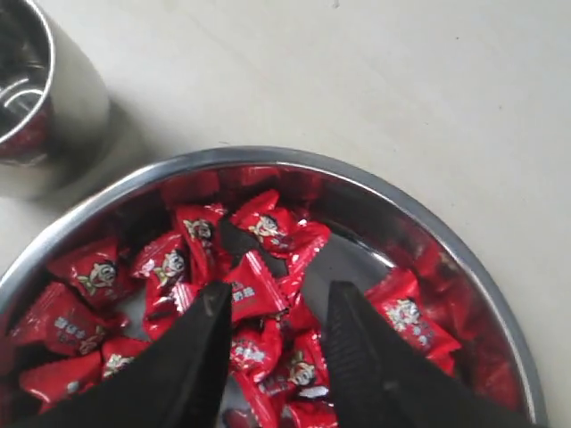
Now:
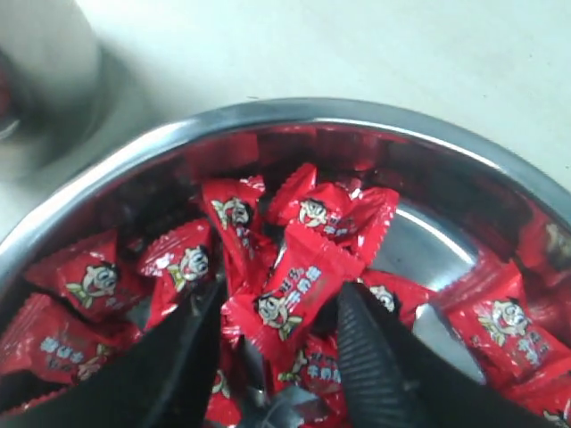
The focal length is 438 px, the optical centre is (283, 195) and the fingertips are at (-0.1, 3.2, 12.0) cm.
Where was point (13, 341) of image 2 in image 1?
[34, 317]
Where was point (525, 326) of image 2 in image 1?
[418, 317]
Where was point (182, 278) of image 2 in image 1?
[165, 276]
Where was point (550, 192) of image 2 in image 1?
[436, 224]
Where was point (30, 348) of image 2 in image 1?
[46, 324]
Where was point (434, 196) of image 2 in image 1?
[357, 222]
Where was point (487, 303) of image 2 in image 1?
[392, 301]
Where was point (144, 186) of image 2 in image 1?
[137, 206]
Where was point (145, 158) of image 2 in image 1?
[142, 185]
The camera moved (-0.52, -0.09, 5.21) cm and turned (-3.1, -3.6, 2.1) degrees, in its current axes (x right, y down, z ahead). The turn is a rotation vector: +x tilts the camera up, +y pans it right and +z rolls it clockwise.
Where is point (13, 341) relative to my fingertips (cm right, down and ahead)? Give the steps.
In image 1: (34, 317)
Lens distortion: small
With the camera's turn undone = (34, 317) rotated by (3.1, 3.6, -2.1) degrees = (76, 296)
Parallax in x = 76 - 13 = 63 px
Pixels from centre = 76 - 283 = -207 px
Depth = (focal length × move right - pixels from centre × move ahead) / parallax = (438 × (-0.52) - (-207) × 5.21) / 63 = (-227.76 - (-1078.47)) / 63 = 850.71 / 63 = 13.5 cm
Right of the camera ≈ -8.2 cm
Down from the camera ≈ 4.4 cm
Offset = (right, down, depth) - fingertips = (-8.2, 4.4, 13.5) - (-0.1, 3.2, 12.0) = (-8.1, 1.2, 1.5) cm
Is that point where the fingertips would close? no
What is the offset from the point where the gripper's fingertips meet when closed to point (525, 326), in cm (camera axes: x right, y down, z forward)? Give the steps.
In image 1: (418, 317)
Lens distortion: small
With the camera's turn undone = (418, 317) rotated by (3.1, 3.6, -2.1) degrees = (451, 289)
Parallax in x = 451 - 525 = -74 px
Pixels from centre = 451 - 283 = 168 px
Depth = (focal length × move right - pixels from centre × move ahead) / parallax = (438 × (-0.52) - 168 × 5.21) / (-74) = (-227.76 - 875.28) / (-74) = -1103.04 / (-74) = 14.9 cm
Right of the camera = (x - centre x) × depth / focal length = (525 - 283) × 14.9 / 438 = 8.2 cm
Down from the camera = (y - centre y) × depth / focal length = (326 - 195) × 14.9 / 438 = 4.5 cm
Offset = (right, down, depth) - fingertips = (8.2, 4.5, 14.9) - (-0.1, 3.2, 12.0) = (8.3, 1.3, 2.9) cm
Is that point where the fingertips would close? no
